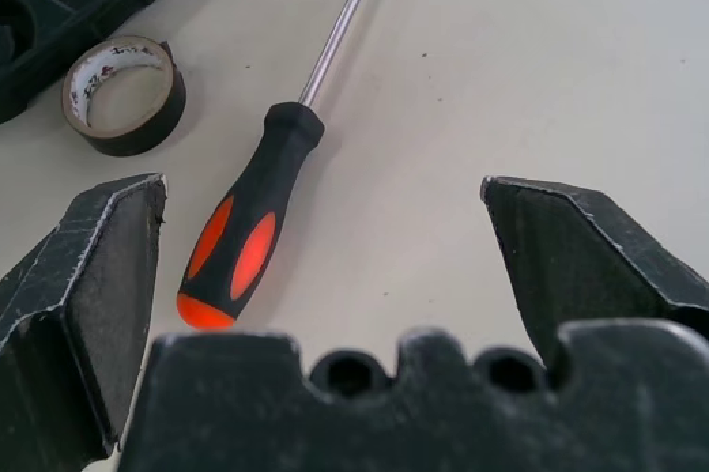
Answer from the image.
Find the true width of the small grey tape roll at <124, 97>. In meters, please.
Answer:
0.050
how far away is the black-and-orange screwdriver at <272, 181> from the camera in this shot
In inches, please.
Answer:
7.9
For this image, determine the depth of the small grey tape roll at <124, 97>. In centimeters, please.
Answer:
23.6
